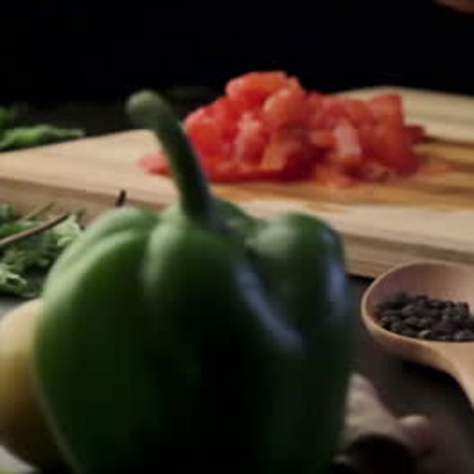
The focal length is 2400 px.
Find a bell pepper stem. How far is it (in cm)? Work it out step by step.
Pixel: (176, 155)
Endpoints: (142, 90), (216, 228)
Apparent size = √((216 - 142)² + (228 - 90)²) = 157 px
Real size ≈ 3.8 cm
Distance = focal length × real size / apparent size = 2400 × 3.8 / 157 = 58.1 cm
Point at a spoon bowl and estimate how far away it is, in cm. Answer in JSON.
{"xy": [442, 289], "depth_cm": 76.6}
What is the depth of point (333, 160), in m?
0.976
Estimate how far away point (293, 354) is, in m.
0.589
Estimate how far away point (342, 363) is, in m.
0.601
